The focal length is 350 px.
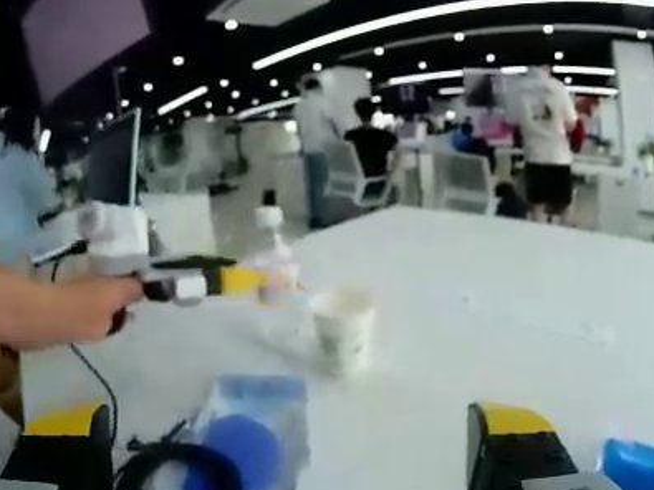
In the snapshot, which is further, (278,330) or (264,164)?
(264,164)

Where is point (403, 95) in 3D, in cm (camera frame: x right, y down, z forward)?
(81.5, -153.7, 334.3)

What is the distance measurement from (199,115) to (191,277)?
5110 millimetres

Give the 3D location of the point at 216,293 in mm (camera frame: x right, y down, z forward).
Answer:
(-117, 52, 357)

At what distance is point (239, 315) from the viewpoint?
0.54 meters

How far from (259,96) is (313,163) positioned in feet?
6.63

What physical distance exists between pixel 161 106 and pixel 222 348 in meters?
5.23

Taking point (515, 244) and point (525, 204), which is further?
point (525, 204)

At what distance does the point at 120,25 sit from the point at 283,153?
4581mm

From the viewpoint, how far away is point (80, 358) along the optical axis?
40.7 centimetres

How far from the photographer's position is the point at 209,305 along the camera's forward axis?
1.901 ft

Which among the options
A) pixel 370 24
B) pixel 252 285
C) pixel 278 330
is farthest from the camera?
pixel 370 24

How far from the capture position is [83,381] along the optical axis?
1.160ft

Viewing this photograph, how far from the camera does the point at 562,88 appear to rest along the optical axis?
193.0cm

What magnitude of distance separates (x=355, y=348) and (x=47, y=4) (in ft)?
3.71

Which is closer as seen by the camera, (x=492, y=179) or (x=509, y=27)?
(x=492, y=179)

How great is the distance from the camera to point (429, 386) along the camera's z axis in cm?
34.4

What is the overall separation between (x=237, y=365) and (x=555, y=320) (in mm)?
449

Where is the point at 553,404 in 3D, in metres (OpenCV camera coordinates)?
(0.238, 0.158, 0.278)

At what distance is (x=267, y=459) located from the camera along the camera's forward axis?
0.821 ft

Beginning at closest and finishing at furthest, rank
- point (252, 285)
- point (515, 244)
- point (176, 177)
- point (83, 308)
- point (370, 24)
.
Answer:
point (83, 308)
point (252, 285)
point (515, 244)
point (370, 24)
point (176, 177)

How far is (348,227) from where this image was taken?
103.0 centimetres

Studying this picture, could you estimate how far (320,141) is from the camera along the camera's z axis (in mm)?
3512
